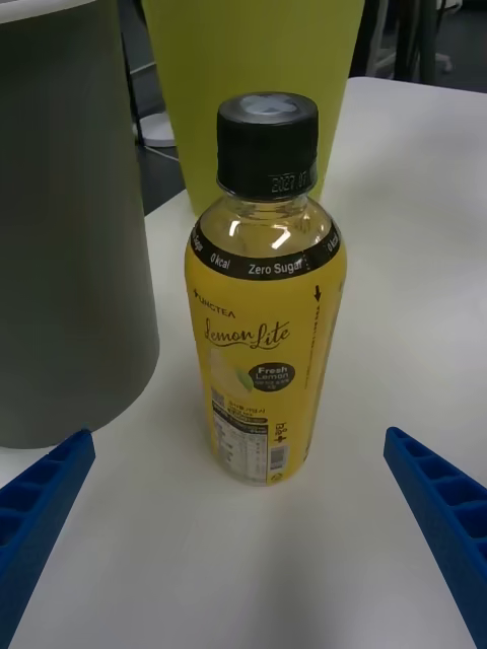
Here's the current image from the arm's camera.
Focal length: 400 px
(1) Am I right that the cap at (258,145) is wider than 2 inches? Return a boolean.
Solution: False
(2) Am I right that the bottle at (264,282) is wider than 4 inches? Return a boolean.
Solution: False
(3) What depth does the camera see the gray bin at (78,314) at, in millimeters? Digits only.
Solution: 206
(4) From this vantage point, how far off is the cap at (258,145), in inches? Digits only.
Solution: 4.4
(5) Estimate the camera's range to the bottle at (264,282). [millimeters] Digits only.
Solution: 129
